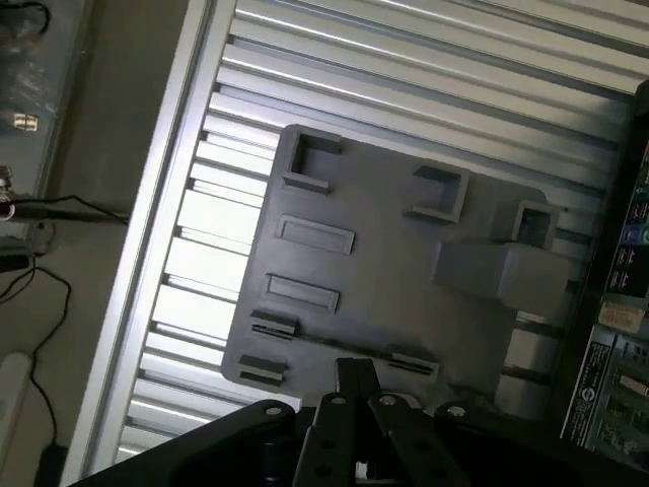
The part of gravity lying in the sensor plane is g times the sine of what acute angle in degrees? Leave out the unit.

0

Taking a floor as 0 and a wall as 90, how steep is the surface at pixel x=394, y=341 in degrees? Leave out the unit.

2

